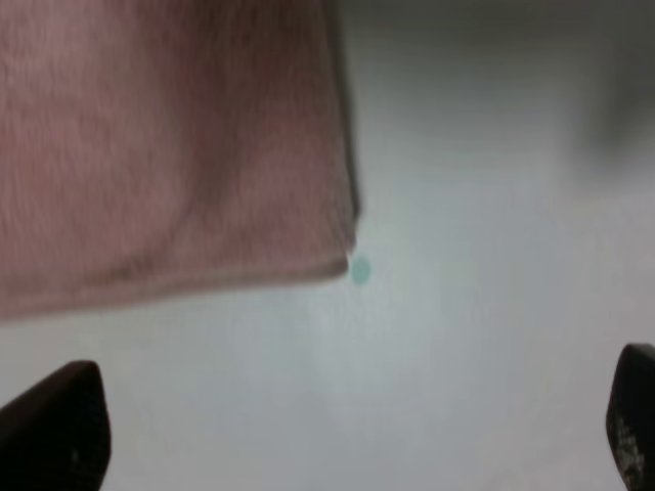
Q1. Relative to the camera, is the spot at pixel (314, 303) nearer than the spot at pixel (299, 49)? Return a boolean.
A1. False

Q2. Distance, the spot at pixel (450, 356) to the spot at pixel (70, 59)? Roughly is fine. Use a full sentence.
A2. The spot at pixel (70, 59) lies at a distance from the spot at pixel (450, 356) of about 15 centimetres.

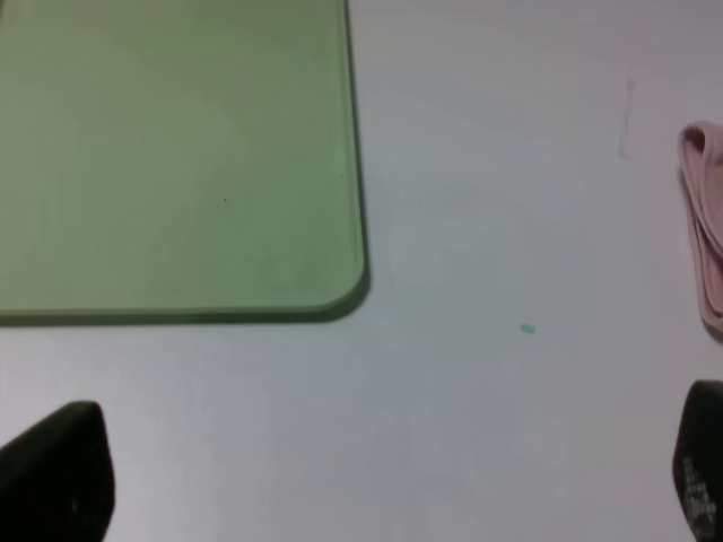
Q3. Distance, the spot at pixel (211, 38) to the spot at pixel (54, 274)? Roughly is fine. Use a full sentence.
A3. The spot at pixel (54, 274) lies at a distance from the spot at pixel (211, 38) of about 23 centimetres.

